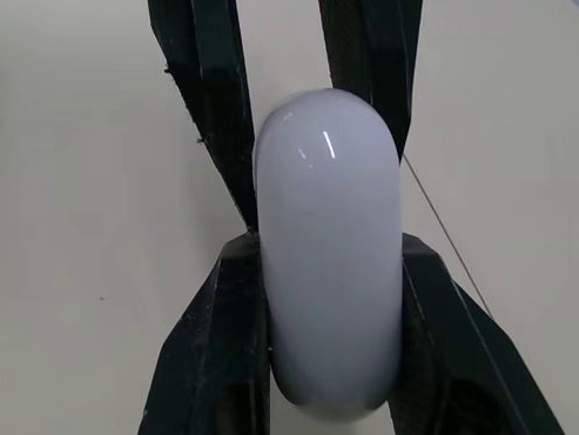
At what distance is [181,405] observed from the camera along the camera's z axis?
5.9cm

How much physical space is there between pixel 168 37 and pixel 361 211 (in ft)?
0.154

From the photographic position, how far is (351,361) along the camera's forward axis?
67 millimetres

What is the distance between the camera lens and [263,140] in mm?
70

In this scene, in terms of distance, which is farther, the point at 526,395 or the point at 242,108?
the point at 242,108

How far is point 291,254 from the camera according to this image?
6.6 cm

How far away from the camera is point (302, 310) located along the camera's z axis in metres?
0.066

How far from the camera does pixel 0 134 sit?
0.217 meters

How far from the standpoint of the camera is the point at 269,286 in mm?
70

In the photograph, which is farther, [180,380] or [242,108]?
[242,108]

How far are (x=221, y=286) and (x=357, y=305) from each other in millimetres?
20

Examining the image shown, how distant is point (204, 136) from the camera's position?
0.275ft

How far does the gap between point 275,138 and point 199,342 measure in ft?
0.101

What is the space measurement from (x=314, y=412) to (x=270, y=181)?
0.117 ft

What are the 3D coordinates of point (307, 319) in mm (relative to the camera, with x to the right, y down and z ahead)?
(2, 14, 66)

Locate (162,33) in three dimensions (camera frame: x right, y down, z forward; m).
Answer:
(-0.023, -0.033, 0.080)

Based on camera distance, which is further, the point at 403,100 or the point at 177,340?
the point at 403,100

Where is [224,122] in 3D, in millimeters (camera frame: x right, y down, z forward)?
(-12, -17, 83)

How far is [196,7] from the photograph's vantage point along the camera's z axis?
80 mm

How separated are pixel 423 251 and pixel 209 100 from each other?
0.149ft
